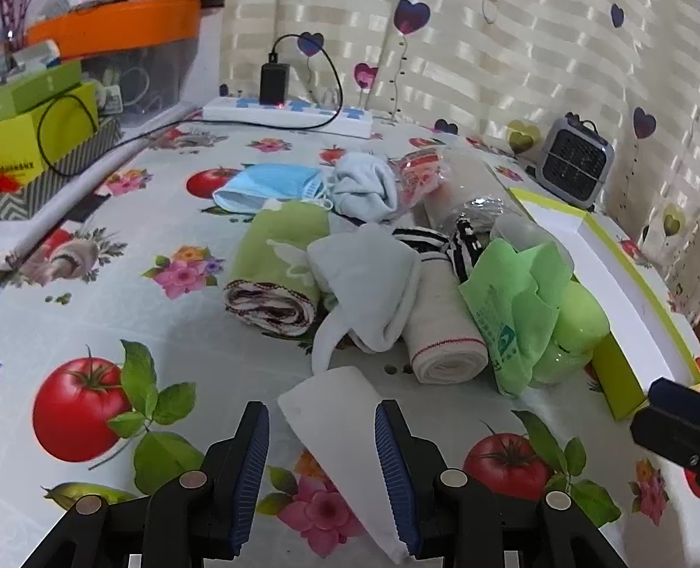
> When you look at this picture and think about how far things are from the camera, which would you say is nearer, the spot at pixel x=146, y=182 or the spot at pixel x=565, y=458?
the spot at pixel x=565, y=458
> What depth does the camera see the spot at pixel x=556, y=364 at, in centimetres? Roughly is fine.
20cm
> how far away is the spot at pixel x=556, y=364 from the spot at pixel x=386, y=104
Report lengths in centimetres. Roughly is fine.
55cm
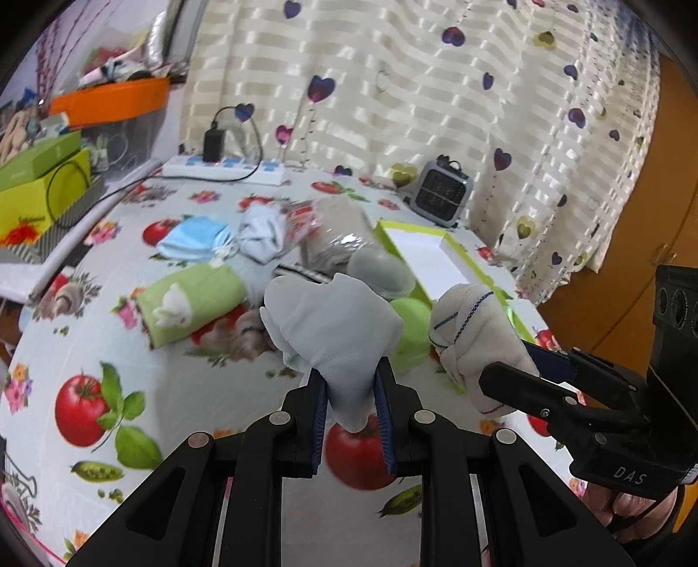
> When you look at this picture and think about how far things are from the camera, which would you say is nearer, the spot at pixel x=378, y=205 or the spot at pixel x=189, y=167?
the spot at pixel x=189, y=167
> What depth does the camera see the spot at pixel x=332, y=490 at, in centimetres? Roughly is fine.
16cm
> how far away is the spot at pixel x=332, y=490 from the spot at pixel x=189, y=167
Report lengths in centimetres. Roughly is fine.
55cm
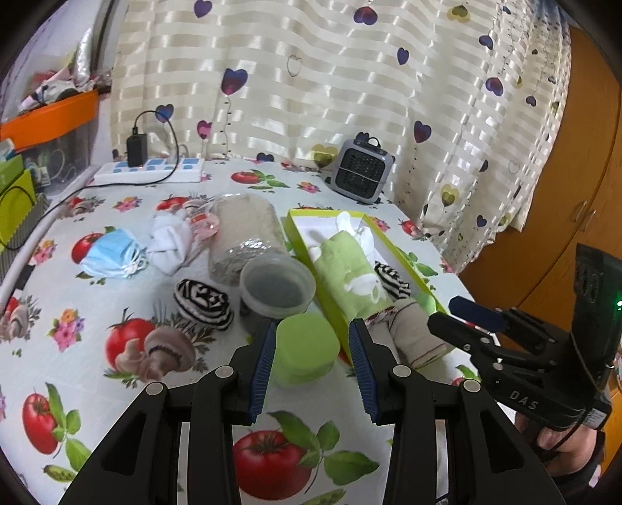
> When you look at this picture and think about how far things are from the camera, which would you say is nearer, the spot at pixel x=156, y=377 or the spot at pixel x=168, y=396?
the spot at pixel x=168, y=396
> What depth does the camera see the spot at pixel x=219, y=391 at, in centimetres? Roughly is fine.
7cm
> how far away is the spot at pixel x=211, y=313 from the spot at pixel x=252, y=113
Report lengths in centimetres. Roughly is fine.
47cm
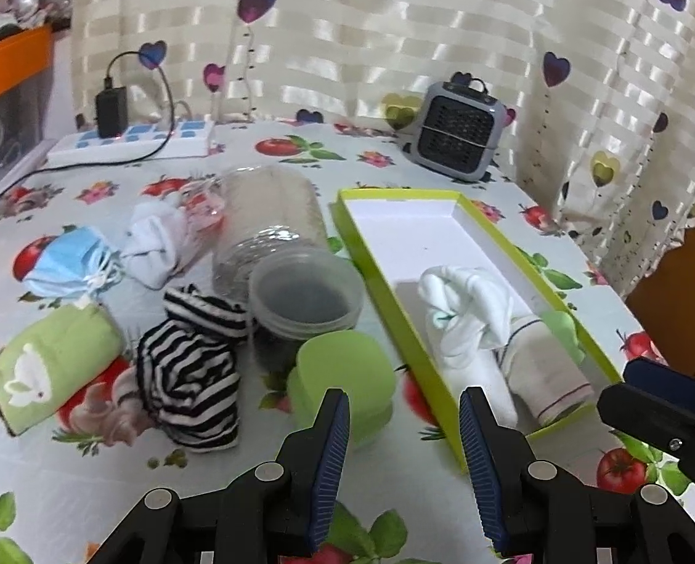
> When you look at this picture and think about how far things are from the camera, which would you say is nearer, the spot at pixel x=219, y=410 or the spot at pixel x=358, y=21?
the spot at pixel x=219, y=410
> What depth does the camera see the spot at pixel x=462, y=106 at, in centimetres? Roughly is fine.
47cm
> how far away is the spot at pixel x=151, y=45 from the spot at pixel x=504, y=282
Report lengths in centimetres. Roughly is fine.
59cm
